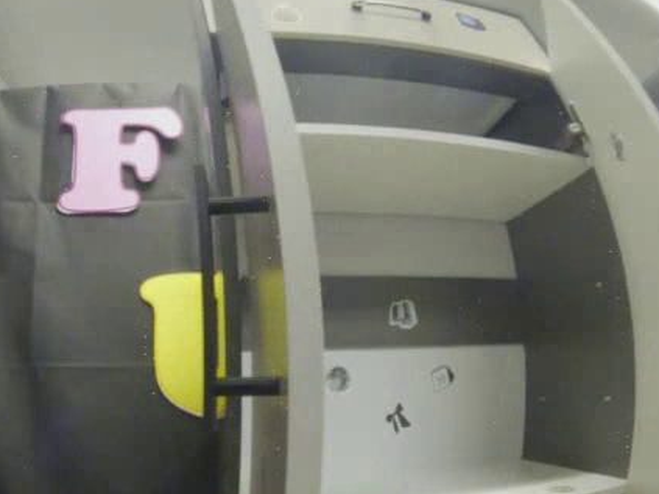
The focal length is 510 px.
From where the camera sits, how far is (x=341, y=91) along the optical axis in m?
0.777

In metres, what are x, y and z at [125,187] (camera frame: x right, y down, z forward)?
(-0.432, -0.156, 1.024)

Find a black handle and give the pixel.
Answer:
(209,309)

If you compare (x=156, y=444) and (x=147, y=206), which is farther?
(x=147, y=206)

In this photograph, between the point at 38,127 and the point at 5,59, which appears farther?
the point at 5,59

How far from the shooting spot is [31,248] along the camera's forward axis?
0.883 metres

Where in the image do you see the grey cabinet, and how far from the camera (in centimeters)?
(429, 173), 71.7 centimeters

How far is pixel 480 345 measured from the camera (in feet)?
2.718

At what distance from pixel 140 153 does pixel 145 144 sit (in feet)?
0.109

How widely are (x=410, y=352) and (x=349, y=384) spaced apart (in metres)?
0.119

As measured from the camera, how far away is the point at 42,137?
3.390 feet

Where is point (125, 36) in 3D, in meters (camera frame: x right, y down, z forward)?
(-1.016, -1.477, 2.601)

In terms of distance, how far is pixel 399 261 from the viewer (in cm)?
83.7

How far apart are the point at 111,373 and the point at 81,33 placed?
8.486 ft

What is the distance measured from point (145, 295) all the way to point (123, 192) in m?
0.296

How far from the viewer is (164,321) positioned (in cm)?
85.5

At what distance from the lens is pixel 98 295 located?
2.869 ft

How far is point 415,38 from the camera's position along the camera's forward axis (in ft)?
2.213

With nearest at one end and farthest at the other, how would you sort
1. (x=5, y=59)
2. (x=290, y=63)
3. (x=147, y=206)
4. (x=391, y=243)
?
(x=290, y=63) < (x=391, y=243) < (x=147, y=206) < (x=5, y=59)
